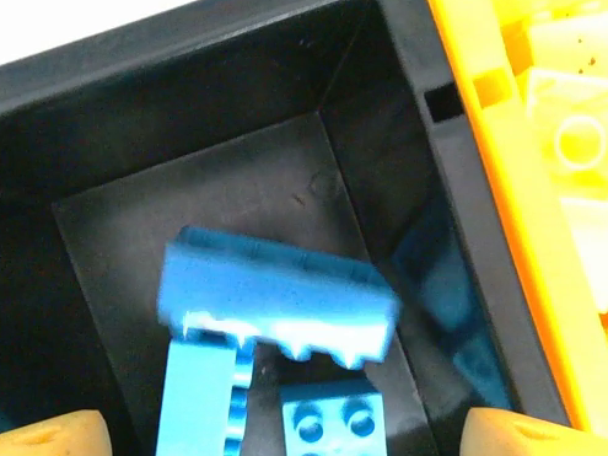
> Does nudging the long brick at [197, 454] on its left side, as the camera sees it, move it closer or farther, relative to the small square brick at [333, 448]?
closer
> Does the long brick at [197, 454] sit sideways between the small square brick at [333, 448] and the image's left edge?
yes
